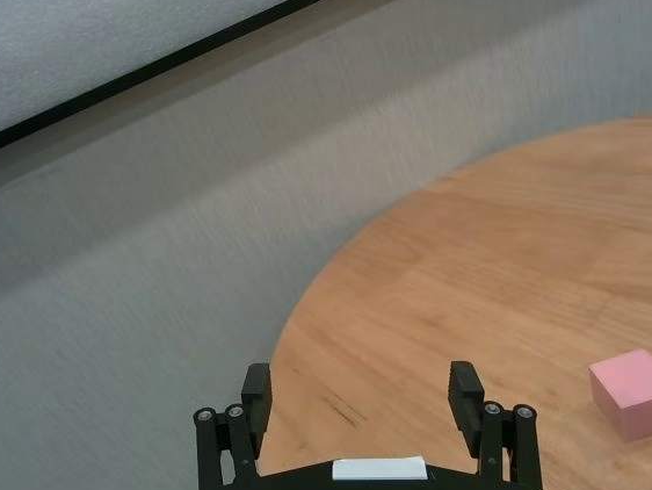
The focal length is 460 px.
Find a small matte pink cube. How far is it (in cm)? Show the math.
Pixel: (639, 397)
Opposite edges: (626, 353), (649, 434)
Size in the image = sqrt((649 - 626)**2 + (434 - 353)**2) = 84 px
Real size ~ 4.2 cm
Depth = focal length * real size / size in the image = 460 * 4.2 / 84 = 23.0 cm
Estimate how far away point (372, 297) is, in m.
0.424
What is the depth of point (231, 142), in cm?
46.7
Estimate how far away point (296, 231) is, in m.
0.531
